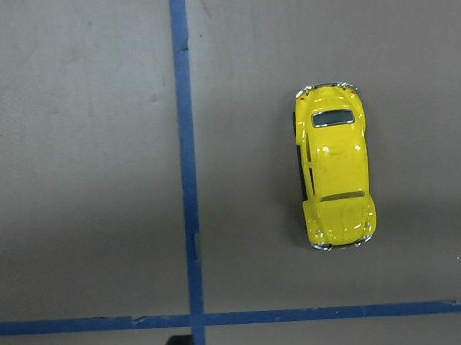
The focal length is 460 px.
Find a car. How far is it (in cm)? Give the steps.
Position in the image: (329, 116)
Endpoints: (325, 84), (344, 246)
Span in pixels = √((344 − 325)² + (246 − 84)²) = 163 px
Actual span ≈ 10.3 cm
Distance = focal length × actual span ÷ span in pixels = 460 × 10.3 ÷ 163 = 29.1 cm
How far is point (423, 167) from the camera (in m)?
0.306
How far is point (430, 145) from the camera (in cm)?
30.4
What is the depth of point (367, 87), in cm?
29.6
